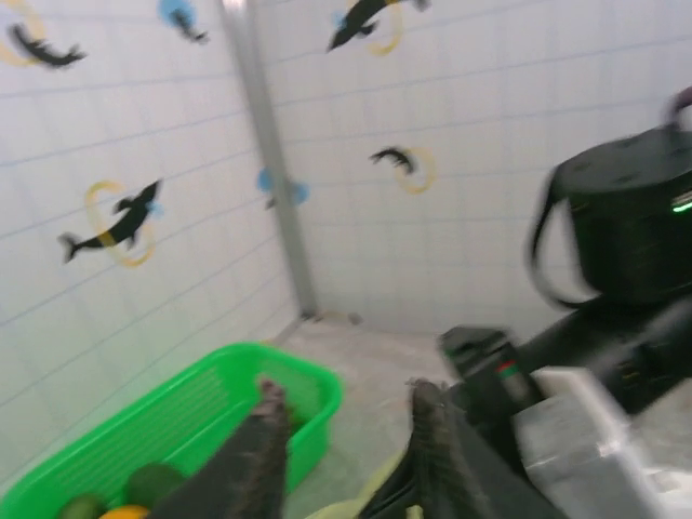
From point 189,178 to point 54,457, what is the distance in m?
0.436

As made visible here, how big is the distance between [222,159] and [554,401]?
71.7 centimetres

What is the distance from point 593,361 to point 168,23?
2.421 ft

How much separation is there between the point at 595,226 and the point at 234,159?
709 millimetres

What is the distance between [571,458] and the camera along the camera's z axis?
12.9cm

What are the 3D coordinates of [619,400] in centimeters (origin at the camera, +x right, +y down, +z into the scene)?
(12.5, 6.3, 19.1)

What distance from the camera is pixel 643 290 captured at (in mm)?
186

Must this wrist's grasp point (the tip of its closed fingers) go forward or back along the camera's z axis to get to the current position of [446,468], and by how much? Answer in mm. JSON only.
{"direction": "back", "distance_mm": 30}

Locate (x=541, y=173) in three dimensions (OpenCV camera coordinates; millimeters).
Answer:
(308, -138, 661)

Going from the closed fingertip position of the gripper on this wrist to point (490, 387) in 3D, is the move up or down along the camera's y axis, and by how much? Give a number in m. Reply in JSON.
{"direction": "down", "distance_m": 0.021}

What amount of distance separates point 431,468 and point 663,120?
675 mm

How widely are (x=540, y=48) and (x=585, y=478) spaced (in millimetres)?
628

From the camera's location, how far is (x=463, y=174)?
0.718 meters

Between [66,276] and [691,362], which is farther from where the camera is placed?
[66,276]

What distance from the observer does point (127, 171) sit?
23.99 inches

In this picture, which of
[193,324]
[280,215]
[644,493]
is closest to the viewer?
[644,493]

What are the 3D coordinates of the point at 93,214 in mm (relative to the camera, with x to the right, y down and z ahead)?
(-340, -63, 568)

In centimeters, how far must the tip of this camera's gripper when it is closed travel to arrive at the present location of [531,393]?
11.8

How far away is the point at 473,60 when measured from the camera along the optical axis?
637 mm

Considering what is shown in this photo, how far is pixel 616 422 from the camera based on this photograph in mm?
134

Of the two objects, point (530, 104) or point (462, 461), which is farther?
point (530, 104)

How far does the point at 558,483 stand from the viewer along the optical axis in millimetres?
127

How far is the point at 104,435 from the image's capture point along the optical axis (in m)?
0.554

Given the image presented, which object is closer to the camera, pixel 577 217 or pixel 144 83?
pixel 577 217

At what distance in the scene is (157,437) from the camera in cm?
60.2

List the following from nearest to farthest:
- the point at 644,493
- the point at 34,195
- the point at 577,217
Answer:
the point at 644,493 < the point at 577,217 < the point at 34,195

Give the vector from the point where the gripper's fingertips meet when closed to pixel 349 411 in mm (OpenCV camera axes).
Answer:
(6, 195, 550)
